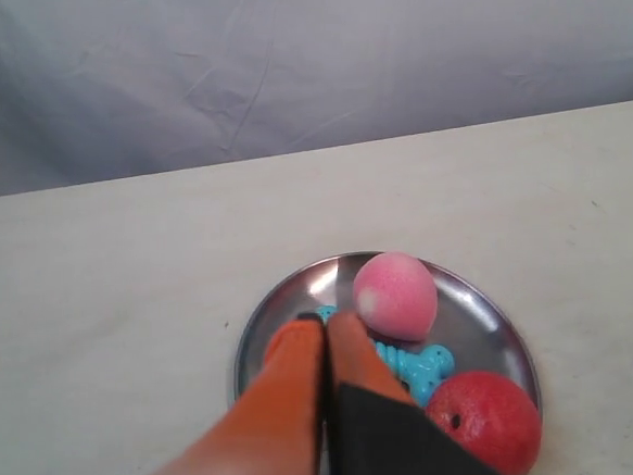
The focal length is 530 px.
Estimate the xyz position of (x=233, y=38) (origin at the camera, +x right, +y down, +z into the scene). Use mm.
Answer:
(-112, -269, 714)

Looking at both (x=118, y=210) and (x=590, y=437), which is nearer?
(x=590, y=437)

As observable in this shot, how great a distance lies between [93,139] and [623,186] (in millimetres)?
732

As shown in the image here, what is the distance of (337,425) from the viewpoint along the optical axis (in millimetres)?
90

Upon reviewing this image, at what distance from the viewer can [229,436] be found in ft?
0.237

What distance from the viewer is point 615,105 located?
0.824 metres

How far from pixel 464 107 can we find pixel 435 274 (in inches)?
17.43

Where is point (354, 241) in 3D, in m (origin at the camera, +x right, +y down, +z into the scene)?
(0.043, 0.005, 0.607)

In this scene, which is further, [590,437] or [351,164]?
[351,164]

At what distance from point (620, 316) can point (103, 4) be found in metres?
0.678

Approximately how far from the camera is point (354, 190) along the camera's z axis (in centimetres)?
66.9

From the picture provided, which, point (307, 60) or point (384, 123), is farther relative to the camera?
point (384, 123)

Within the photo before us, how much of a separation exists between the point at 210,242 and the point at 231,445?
54.2 cm

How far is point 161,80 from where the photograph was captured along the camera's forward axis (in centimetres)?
73.7

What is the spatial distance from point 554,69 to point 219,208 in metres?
0.604

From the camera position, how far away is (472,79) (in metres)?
0.851

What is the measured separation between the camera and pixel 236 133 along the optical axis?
2.723 ft

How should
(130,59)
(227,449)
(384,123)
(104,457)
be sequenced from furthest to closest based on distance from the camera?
(384,123), (130,59), (104,457), (227,449)

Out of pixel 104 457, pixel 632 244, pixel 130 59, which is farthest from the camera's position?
pixel 130 59

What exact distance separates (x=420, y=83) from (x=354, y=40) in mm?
142

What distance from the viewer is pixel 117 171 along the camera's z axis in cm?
83.6

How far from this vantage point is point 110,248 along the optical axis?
589 mm

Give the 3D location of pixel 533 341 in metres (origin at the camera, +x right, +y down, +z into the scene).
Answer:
(0.208, 0.099, 0.520)
